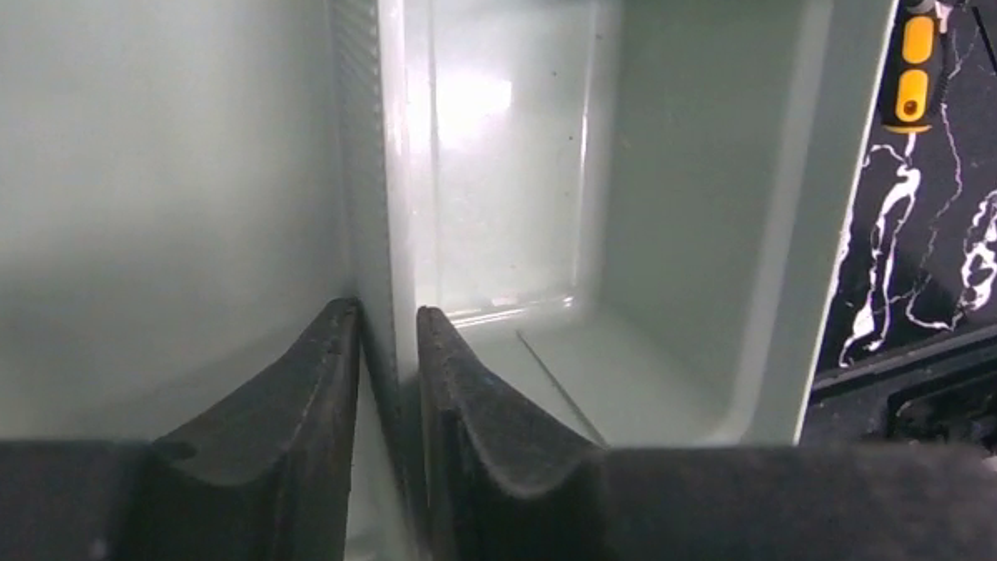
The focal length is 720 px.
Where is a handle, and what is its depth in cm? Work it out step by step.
Pixel: (914, 74)
Opposite edges: (903, 132), (928, 13)
Size in pixels = √((928 - 903)² + (132 - 13)²) = 122 px
True size ≈ 5.0 cm
Distance from the camera = focal length · true size / size in pixels = 720 · 5.0 / 122 = 29.5 cm
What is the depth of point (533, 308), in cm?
25.9
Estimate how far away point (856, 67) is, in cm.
16.9
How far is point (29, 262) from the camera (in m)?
0.179
